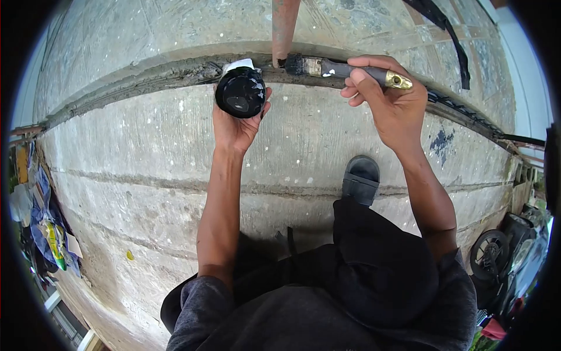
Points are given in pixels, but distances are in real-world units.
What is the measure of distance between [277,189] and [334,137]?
0.224 meters

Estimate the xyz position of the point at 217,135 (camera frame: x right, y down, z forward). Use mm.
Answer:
(-111, -57, 287)

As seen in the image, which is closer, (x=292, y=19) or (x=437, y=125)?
(x=292, y=19)

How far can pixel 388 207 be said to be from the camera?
1.865 ft

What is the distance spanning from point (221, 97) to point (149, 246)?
778 millimetres

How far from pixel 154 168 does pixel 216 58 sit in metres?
0.410

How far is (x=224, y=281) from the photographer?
0.849 feet

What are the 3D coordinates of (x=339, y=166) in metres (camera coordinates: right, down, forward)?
(0.163, -0.009, 0.513)

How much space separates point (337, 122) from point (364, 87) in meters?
0.325

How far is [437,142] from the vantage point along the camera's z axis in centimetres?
49.7

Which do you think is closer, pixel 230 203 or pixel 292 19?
pixel 292 19

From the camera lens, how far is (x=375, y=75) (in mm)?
151

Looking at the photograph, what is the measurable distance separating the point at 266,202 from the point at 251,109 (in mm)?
323

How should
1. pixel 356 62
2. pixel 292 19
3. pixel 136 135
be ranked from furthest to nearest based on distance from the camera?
pixel 136 135 > pixel 292 19 > pixel 356 62

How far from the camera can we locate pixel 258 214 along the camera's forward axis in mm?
555

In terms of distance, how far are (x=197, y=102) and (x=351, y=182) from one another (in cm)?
48.8

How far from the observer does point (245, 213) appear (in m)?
0.553

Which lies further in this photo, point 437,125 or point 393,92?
point 437,125

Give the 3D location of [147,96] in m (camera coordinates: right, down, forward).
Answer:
(-0.428, -0.227, 0.409)

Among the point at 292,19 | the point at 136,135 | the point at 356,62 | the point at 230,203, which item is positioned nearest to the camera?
the point at 356,62

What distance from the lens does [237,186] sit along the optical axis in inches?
12.50

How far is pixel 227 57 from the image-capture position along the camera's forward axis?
463 mm

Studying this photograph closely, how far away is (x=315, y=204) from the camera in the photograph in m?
0.551
